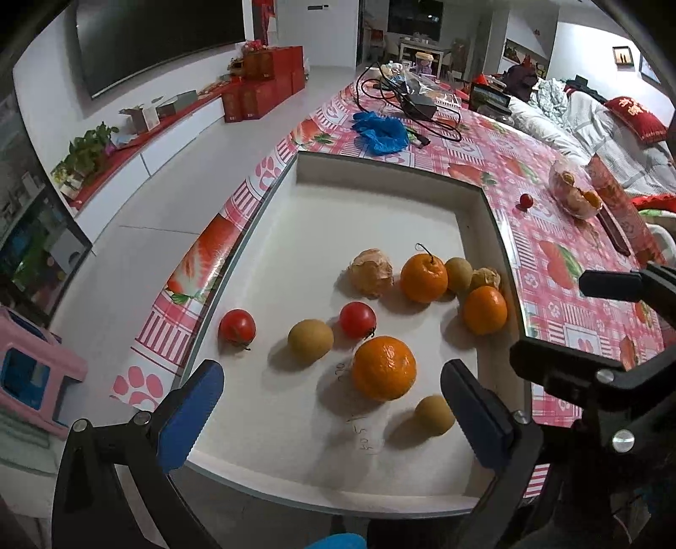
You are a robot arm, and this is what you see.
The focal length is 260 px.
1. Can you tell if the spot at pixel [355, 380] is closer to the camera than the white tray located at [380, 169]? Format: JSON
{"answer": true}
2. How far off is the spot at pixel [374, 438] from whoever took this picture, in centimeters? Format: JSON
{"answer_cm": 13.6}
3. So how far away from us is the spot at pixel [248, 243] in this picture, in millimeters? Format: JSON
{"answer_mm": 184}
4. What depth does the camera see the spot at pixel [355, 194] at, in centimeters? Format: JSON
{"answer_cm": 25.9}
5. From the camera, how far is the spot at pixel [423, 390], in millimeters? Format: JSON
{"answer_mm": 152}
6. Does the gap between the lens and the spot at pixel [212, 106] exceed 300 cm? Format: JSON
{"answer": false}
